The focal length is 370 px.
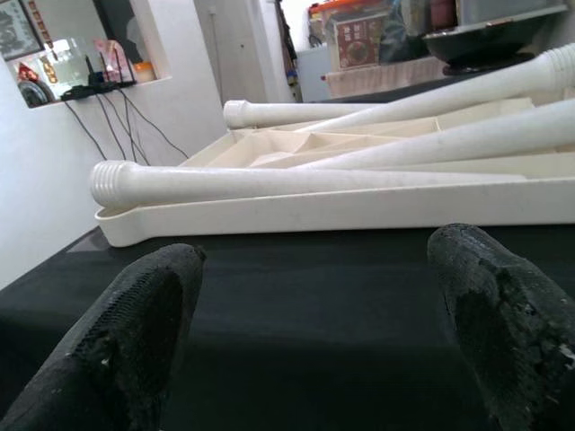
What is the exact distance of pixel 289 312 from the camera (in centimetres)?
21.7

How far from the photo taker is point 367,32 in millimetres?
1473

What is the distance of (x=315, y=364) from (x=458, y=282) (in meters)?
0.12

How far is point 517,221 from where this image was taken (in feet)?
0.76

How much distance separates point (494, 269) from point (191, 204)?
27.4 centimetres

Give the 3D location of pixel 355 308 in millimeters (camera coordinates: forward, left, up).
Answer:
(210, -39, -55)

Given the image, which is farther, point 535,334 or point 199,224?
point 199,224

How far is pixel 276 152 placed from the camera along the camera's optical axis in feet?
1.76

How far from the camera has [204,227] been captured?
0.32m

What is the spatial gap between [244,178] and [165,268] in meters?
0.23

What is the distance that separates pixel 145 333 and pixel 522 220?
238 millimetres

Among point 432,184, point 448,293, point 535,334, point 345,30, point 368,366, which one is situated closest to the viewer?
point 535,334

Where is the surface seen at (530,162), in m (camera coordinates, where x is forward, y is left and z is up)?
(0.257, -0.169, 0.034)

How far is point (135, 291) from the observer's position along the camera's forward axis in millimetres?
71

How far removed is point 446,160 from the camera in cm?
27.9

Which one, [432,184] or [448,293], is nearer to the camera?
[448,293]

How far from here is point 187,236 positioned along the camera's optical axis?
334mm

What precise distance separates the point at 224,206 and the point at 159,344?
0.24 metres

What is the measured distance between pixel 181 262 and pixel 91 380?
0.107ft

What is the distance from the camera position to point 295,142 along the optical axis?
508 millimetres

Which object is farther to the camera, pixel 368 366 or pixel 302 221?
pixel 302 221

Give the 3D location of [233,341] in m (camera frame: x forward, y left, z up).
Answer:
(0.210, 0.030, -0.074)

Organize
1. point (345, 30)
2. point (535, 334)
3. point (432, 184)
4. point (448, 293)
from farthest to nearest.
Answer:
point (345, 30) → point (432, 184) → point (448, 293) → point (535, 334)
